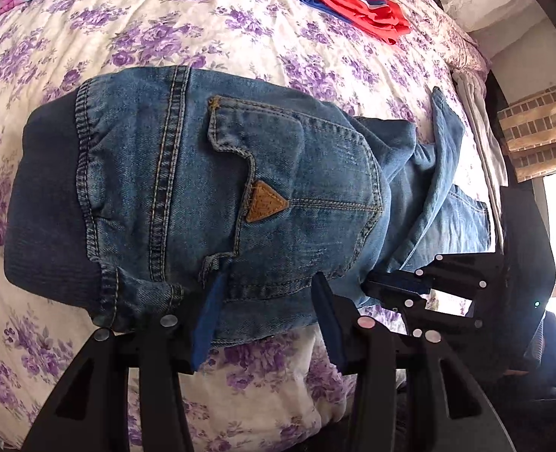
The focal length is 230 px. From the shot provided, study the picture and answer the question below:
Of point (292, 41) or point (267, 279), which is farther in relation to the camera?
point (292, 41)

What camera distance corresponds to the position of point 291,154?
122 mm

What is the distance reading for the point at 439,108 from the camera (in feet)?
1.035

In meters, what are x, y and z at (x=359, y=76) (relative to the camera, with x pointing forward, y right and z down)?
(0.227, 0.101, -0.178)

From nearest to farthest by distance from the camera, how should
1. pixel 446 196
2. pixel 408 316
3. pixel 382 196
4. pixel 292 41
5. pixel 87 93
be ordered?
pixel 87 93 < pixel 408 316 < pixel 382 196 < pixel 292 41 < pixel 446 196

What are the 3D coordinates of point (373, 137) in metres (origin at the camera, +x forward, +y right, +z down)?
(0.165, 0.077, -0.069)

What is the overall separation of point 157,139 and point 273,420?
0.192 meters

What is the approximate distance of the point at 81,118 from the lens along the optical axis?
74 millimetres

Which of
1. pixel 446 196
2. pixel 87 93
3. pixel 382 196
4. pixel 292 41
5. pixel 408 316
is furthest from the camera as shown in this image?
pixel 446 196

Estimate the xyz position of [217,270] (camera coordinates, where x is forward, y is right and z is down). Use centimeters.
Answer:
(11.2, -3.0, 2.2)

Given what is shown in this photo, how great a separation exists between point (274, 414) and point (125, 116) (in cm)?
20.5

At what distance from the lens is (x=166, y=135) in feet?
0.309

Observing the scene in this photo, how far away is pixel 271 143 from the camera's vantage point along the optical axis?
0.386 ft

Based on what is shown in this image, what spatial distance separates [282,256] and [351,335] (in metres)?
0.064

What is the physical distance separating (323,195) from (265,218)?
38 mm

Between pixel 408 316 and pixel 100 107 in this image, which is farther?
pixel 408 316

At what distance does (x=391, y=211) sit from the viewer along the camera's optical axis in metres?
0.211

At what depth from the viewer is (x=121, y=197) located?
0.283ft

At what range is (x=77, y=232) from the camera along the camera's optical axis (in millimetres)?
75

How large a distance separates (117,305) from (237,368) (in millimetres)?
81

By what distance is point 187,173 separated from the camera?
0.327ft

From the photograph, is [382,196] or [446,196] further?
[446,196]

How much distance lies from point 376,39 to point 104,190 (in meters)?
0.427
